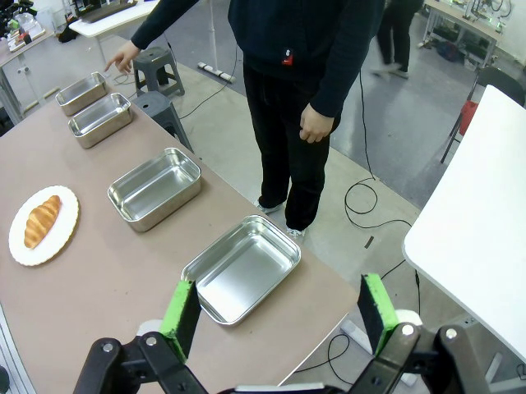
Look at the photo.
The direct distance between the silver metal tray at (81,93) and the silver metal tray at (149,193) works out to 51 centimeters.
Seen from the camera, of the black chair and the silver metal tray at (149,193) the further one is the black chair.
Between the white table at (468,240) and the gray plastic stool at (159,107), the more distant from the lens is the gray plastic stool.
